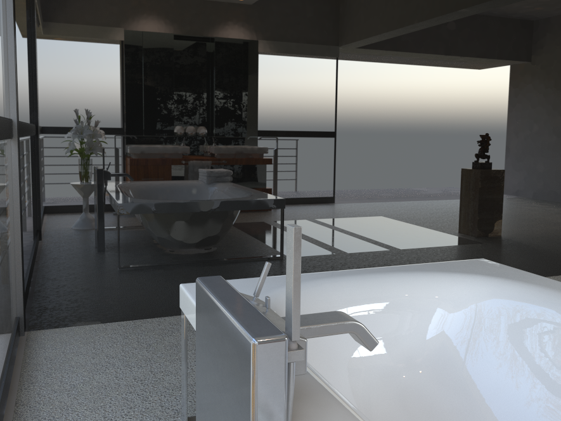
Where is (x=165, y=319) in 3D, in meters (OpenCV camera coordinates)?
(-0.64, 0.60, 3.13)

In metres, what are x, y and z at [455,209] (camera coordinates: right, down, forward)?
(1.19, -0.01, 3.81)

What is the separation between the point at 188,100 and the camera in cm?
307

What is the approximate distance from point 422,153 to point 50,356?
2469 millimetres

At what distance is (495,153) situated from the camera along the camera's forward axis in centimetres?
387

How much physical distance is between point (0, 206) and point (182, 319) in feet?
6.99

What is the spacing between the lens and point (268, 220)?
3327 mm

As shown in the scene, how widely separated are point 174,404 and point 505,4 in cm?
327

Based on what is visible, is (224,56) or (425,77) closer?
(224,56)

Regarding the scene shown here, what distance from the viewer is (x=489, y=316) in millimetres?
2035

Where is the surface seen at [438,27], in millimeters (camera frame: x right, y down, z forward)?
(1021, -1179, 3577)

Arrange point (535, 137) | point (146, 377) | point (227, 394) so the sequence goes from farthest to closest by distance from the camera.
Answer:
point (535, 137) > point (146, 377) > point (227, 394)

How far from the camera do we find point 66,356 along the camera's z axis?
103 inches

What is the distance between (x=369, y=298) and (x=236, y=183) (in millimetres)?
1394

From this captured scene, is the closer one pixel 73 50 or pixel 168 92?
pixel 73 50

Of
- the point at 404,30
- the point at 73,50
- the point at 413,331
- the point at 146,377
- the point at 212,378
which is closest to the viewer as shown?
the point at 212,378

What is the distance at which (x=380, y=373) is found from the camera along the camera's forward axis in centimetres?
200

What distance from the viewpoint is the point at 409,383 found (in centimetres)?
201

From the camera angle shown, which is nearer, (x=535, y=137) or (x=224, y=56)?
(x=224, y=56)

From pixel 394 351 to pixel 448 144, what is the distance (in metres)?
2.05

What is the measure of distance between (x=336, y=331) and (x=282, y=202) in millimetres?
2249

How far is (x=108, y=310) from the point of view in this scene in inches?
120

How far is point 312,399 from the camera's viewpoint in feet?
3.70
